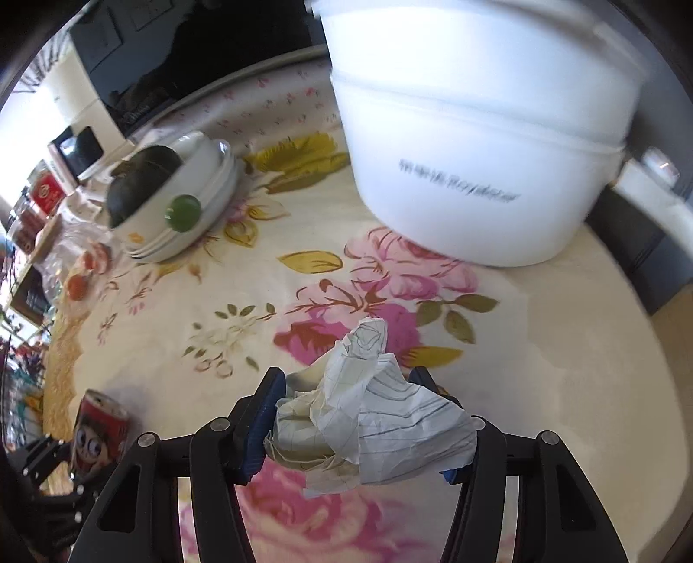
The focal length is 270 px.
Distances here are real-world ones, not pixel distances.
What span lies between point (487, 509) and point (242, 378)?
0.523ft

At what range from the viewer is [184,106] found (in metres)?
0.222

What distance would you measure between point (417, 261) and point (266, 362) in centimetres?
12.6

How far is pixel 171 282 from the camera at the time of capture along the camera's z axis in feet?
0.729

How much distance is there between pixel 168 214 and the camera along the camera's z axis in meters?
0.161

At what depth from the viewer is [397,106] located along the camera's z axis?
4.01 inches

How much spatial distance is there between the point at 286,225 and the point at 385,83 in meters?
0.155

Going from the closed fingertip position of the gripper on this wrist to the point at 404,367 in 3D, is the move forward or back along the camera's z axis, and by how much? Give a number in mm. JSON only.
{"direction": "forward", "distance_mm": 23}

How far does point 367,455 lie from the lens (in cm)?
6.3

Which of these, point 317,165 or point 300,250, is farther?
point 317,165

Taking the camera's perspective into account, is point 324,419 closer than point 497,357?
Yes

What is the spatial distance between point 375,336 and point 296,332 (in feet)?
0.264

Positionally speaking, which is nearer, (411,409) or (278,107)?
(411,409)

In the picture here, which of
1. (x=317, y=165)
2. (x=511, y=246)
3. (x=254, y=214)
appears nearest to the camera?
(x=511, y=246)

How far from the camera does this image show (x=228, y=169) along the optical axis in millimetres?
225

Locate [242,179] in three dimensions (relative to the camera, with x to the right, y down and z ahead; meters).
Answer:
(-0.128, -0.152, 0.282)

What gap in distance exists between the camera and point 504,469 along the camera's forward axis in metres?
0.051

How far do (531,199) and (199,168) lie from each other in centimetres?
25.7

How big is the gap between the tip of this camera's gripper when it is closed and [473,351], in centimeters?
7.9

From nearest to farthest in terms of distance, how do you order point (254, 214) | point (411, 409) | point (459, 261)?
point (411, 409)
point (459, 261)
point (254, 214)

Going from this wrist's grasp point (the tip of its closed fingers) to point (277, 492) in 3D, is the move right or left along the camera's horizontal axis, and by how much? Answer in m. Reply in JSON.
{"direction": "left", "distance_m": 0.042}

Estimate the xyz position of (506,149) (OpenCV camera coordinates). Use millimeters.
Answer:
(72, -70, 89)

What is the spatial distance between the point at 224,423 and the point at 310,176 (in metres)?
0.254

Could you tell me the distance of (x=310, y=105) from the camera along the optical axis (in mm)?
275

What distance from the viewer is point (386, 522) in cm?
10.8

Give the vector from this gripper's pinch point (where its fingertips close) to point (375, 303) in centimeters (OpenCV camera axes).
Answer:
(1.7, -3.7, 4.7)

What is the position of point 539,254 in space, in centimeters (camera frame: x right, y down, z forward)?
(13.6, -3.5, 15.1)
